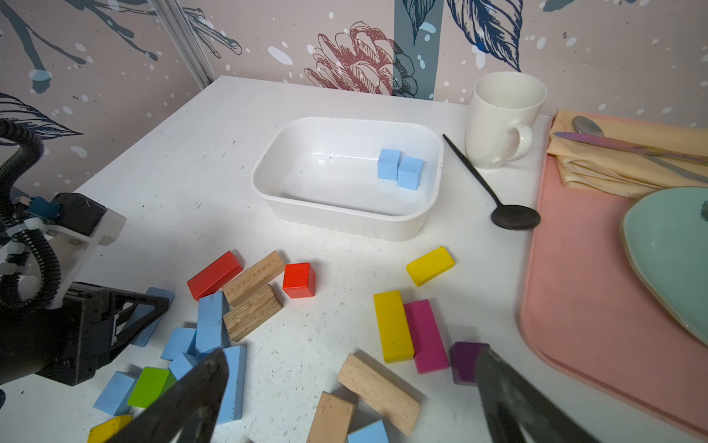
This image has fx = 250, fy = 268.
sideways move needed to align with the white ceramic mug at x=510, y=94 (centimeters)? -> 21.1 centimeters right
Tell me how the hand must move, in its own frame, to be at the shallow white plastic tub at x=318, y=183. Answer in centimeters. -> 5.7 centimeters left, 4.3 centimeters down and 31.6 centimeters forward
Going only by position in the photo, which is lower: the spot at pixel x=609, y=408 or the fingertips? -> the spot at pixel x=609, y=408
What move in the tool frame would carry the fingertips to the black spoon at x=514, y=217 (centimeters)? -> 19.5 centimeters right, 4.6 centimeters down and 20.9 centimeters forward
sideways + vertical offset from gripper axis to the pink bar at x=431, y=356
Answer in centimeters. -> 7.3 centimeters right and 12.3 centimeters down
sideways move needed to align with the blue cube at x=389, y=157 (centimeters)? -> 5.2 centimeters right
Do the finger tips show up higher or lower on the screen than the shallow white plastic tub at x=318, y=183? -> lower
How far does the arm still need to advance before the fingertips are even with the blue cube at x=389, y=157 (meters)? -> 0.304 meters
